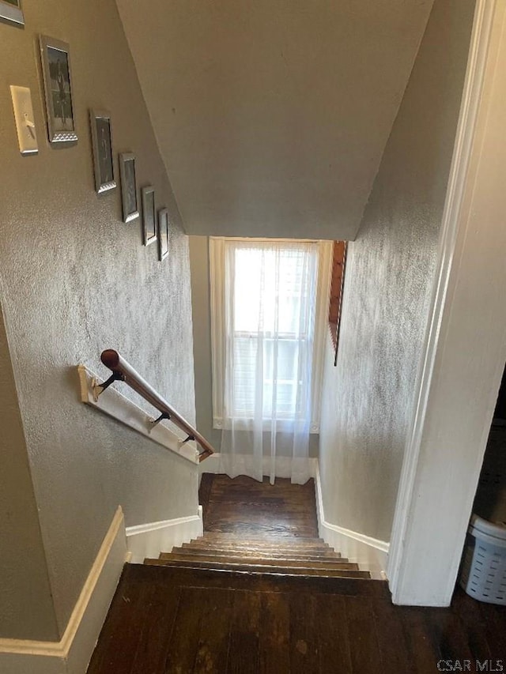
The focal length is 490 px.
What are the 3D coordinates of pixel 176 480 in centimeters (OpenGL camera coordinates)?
(-43, -80, -275)

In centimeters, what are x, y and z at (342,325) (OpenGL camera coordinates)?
(61, 8, -336)

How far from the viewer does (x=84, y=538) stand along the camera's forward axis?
1413 millimetres

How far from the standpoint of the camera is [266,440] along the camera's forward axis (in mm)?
4879

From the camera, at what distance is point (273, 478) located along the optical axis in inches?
193

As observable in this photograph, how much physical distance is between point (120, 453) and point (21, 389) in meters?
0.77

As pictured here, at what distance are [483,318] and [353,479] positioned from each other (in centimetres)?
158

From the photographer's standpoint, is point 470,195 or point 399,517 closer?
point 470,195

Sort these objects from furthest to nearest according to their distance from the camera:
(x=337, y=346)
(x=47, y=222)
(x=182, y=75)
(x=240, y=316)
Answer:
(x=240, y=316), (x=337, y=346), (x=182, y=75), (x=47, y=222)

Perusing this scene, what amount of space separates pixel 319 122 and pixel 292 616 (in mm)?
1762

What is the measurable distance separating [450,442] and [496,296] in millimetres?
446

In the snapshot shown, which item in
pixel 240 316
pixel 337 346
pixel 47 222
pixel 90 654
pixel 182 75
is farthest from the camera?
pixel 240 316

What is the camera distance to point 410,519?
154 centimetres

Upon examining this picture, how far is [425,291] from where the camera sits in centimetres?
143

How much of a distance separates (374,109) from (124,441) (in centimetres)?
151

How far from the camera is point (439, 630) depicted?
1.58 metres

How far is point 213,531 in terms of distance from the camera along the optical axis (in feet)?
13.6

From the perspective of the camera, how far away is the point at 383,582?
1.73 meters

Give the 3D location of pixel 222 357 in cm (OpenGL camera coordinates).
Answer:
(-28, -19, -452)

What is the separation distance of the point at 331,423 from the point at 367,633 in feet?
7.23

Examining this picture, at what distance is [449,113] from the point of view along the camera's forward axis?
129 centimetres

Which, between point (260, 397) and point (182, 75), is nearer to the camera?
point (182, 75)

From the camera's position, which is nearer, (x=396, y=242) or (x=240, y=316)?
(x=396, y=242)
